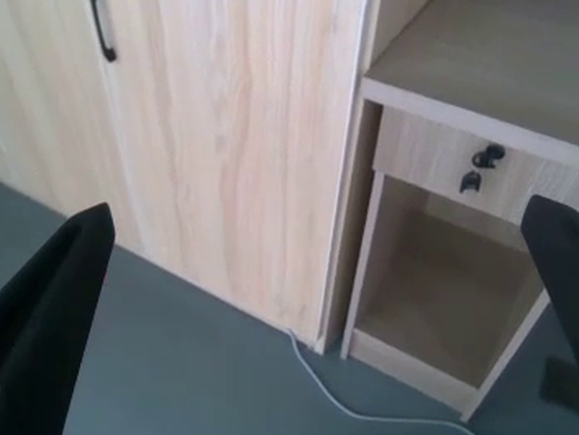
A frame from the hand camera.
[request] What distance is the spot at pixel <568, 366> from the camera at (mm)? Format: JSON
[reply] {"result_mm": 1040}
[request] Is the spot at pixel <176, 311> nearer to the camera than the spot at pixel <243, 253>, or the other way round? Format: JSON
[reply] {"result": "spot at pixel <243, 253>"}
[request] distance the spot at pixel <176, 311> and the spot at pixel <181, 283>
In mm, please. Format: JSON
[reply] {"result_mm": 67}
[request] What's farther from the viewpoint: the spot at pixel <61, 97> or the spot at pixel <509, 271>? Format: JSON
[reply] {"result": "spot at pixel <509, 271>"}
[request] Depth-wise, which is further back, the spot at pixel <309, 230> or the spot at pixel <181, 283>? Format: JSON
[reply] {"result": "spot at pixel <181, 283>"}
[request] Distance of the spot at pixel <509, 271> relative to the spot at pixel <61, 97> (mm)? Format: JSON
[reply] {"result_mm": 875}
